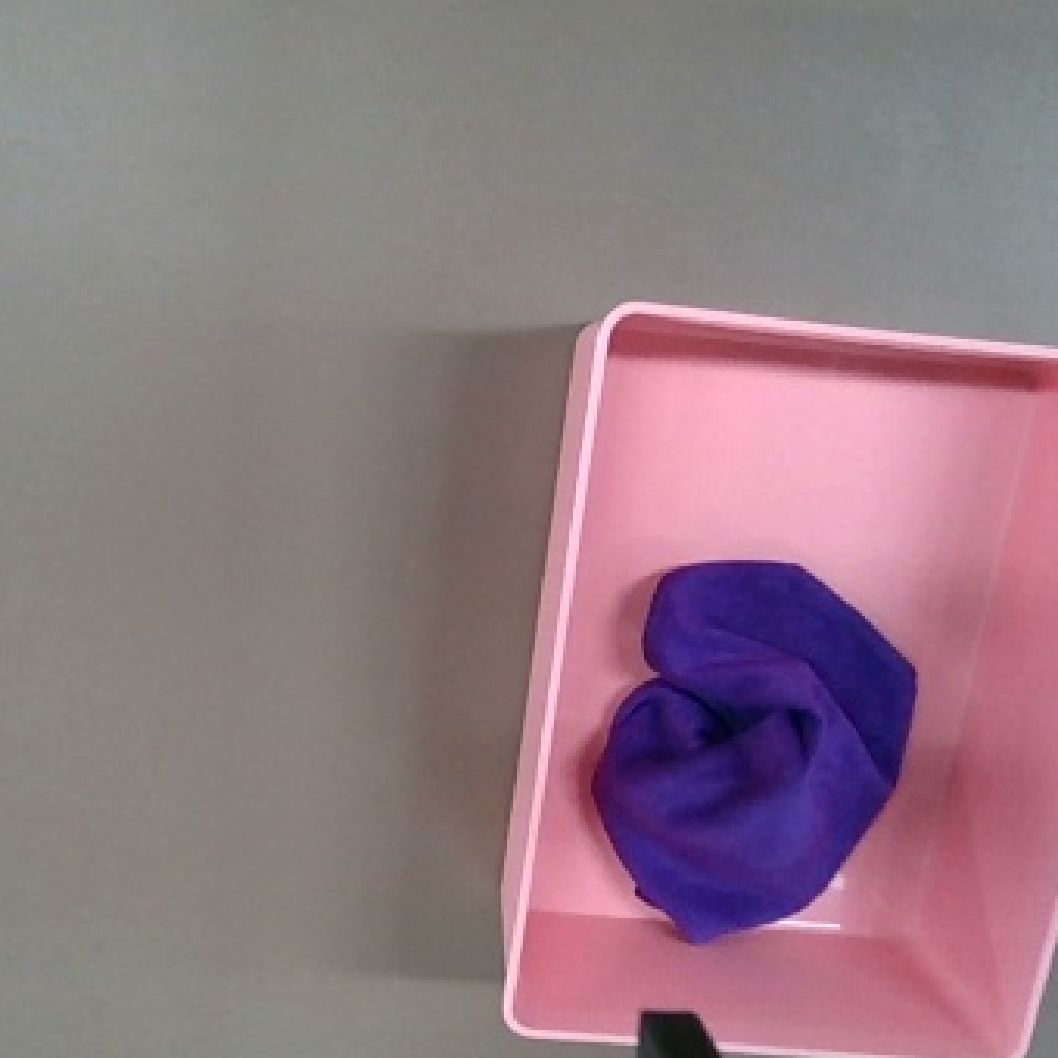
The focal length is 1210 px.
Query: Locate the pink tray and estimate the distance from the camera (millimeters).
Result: (549, 692), 497 mm
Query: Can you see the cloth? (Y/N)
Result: Y
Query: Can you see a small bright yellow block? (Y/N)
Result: N
